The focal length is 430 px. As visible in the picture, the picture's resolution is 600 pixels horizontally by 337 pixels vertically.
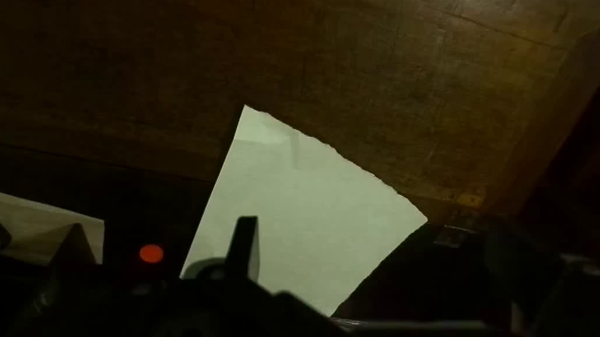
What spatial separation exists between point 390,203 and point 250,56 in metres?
0.28

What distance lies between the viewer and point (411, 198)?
1.938ft

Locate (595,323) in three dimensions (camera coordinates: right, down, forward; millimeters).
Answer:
(61, 32, 88)

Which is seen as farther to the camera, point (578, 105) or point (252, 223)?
point (578, 105)

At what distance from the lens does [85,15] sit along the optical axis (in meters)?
0.44

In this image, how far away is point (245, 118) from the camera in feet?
1.68

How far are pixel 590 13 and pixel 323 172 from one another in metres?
0.34

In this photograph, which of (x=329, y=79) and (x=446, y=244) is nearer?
(x=329, y=79)

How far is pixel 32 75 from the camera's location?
18.57 inches

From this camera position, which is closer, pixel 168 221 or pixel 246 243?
pixel 246 243

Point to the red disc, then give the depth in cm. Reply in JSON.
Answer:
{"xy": [152, 253], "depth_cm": 61.1}

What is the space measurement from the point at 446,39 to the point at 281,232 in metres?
0.33

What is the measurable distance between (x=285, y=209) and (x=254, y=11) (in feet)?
0.87

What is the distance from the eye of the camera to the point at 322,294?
2.272 ft

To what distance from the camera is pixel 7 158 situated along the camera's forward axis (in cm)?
52.7

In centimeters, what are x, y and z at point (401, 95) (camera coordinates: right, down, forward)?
(11.9, -8.6, 50.6)

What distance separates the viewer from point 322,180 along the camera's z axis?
22.36 inches

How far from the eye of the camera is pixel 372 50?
474 mm
